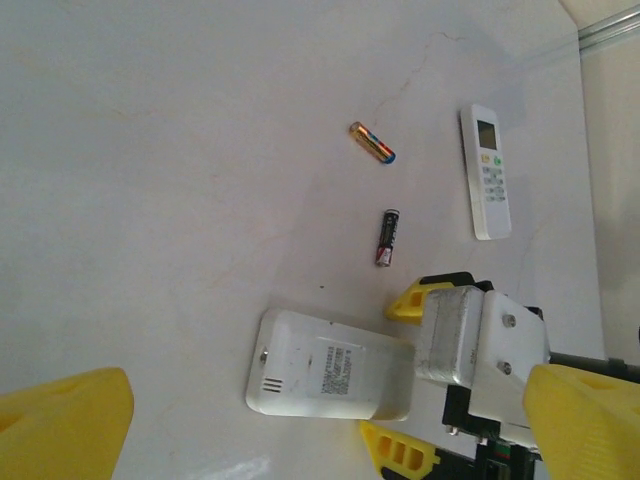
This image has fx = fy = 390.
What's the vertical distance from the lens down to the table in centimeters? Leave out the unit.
18.8
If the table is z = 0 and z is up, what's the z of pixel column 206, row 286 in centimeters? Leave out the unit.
0.0
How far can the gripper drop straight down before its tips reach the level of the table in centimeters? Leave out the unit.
11.6
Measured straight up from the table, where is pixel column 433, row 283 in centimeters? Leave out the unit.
4.2
